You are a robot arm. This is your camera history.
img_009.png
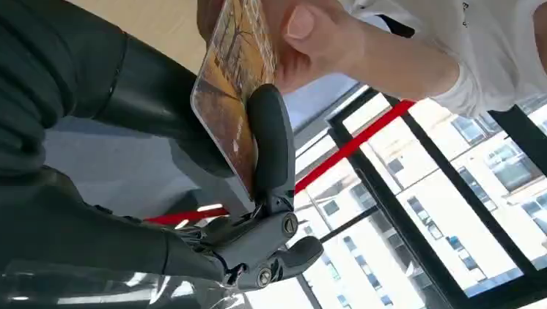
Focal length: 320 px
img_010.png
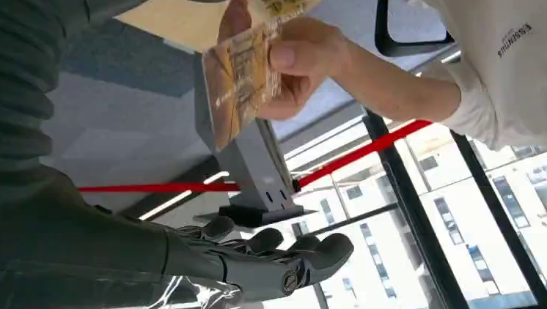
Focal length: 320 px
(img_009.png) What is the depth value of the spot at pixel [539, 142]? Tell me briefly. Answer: Looks like 2.37m.
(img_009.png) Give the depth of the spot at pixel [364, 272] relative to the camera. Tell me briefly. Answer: 3.16m or so.
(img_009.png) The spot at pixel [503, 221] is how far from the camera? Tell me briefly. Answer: Roughly 2.50m from the viewpoint.
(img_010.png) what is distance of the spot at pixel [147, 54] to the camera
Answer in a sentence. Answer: It's about 1.55m away.
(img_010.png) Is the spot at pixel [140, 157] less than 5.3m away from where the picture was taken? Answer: yes
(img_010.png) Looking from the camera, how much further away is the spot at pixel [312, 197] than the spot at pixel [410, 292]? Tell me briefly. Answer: 0.81m more distance.
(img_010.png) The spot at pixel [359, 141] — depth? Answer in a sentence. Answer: It's about 3.63m away.
